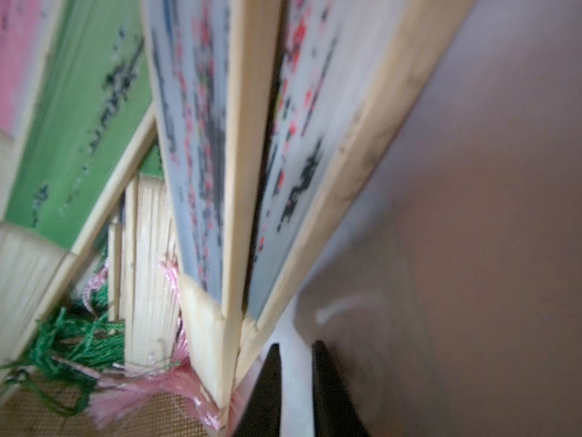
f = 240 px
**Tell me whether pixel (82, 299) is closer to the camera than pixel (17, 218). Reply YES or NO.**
NO.

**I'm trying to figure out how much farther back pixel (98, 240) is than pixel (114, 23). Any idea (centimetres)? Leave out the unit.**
4.7

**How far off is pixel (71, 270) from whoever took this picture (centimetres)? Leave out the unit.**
11.4

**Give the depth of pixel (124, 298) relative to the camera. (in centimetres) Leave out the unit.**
12.8

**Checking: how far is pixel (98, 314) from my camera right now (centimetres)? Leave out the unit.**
13.5

